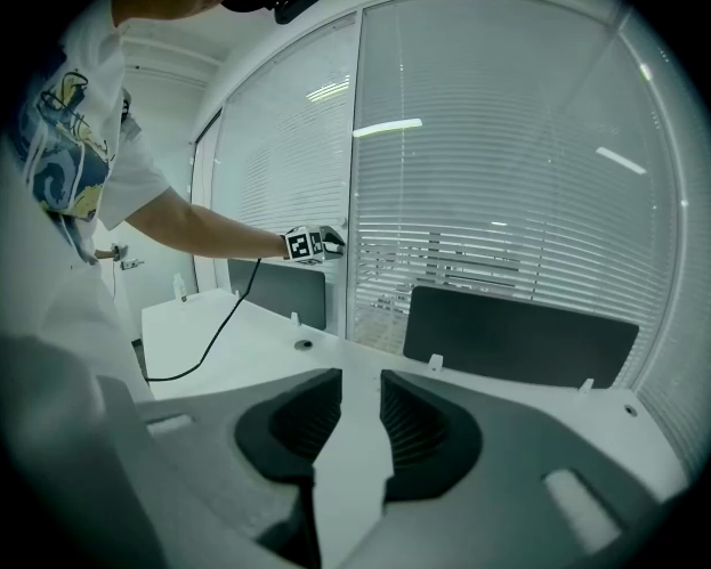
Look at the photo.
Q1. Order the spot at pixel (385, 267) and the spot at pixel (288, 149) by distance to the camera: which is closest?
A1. The spot at pixel (385, 267).

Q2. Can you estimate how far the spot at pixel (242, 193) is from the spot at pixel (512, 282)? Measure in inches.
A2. 49.9 inches.

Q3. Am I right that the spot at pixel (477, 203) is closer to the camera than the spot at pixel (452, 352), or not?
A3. Yes.

